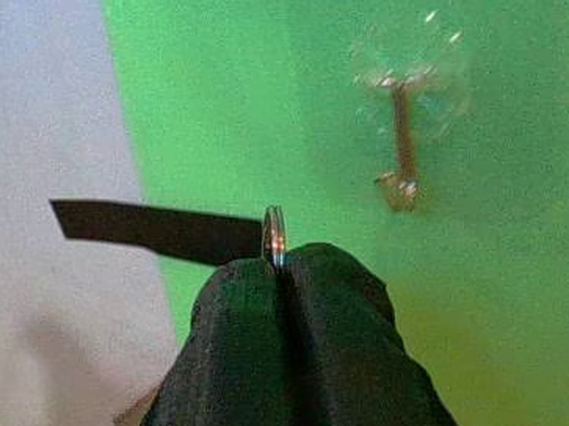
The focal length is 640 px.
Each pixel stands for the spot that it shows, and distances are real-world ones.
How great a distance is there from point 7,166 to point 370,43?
185mm

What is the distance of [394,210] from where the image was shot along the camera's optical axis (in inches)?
4.98

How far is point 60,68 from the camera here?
0.640ft

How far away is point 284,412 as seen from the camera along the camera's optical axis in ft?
0.206

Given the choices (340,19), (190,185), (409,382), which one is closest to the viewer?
(409,382)

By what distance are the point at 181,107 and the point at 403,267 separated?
2.77 inches

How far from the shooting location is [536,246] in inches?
4.39

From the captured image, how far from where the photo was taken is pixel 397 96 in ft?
0.386

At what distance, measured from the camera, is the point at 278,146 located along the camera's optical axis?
0.465 ft

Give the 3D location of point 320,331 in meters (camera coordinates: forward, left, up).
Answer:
(0.071, -0.004, -0.013)

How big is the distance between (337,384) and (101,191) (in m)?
0.158

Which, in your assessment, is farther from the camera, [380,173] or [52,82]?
[52,82]

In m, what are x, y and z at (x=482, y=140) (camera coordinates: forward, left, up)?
(0.111, -0.033, 0.012)

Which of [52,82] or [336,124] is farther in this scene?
[52,82]

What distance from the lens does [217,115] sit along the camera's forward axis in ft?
0.501

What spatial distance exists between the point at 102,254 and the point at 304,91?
11.9 centimetres

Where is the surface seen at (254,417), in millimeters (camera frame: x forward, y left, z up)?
(61, 3, -20)

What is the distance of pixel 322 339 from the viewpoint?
0.228ft

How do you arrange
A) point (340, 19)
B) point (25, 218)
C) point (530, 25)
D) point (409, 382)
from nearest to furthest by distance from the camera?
1. point (409, 382)
2. point (530, 25)
3. point (340, 19)
4. point (25, 218)

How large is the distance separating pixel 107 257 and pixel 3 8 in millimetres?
92

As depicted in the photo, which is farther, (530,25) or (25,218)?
(25,218)

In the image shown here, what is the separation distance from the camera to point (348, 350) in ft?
0.222

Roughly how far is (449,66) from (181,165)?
8.3cm
